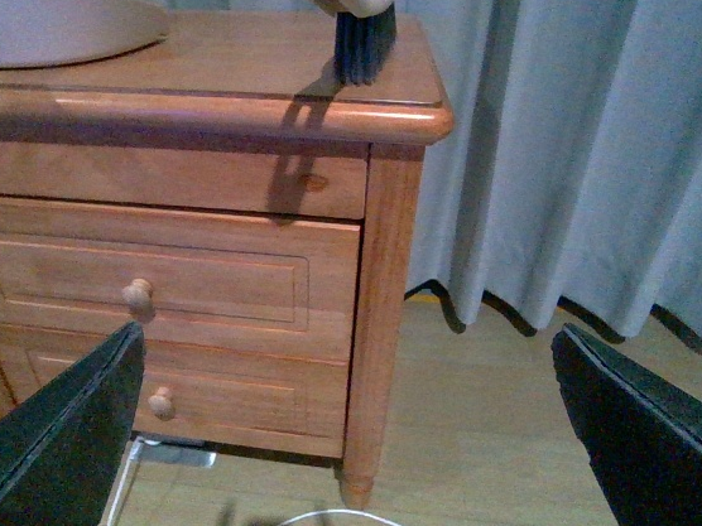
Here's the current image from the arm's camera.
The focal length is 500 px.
| wrist cam up-down from the gripper axis to the brush at (359,37) (mm; use signs: + is up) | 9 |
| L/R of the brush at (359,37) w.r.t. gripper | right |
| the wooden nightstand fingertip range (mm) | 290 |
| jaw tips to the brush at (359,37) forward along the tool axis (mm) | 303 |
